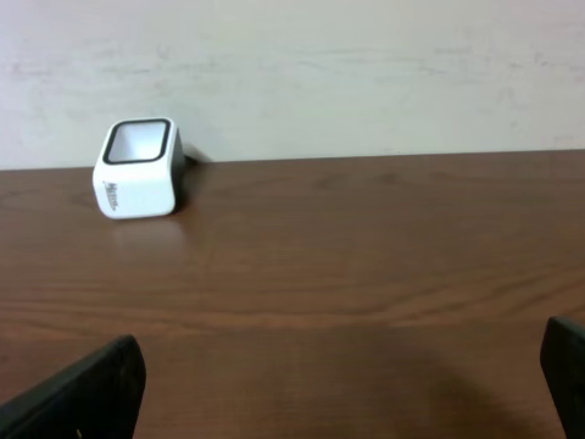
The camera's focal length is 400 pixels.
Quick one: lateral offset from the jaws to the small white box located at 138,170? A rough figure will do.
=> It's 0.22m to the left.
Advance the TCP 0.7m along its approach direction: would it remain short of the small white box located at 138,170? Answer yes or no.
=> No
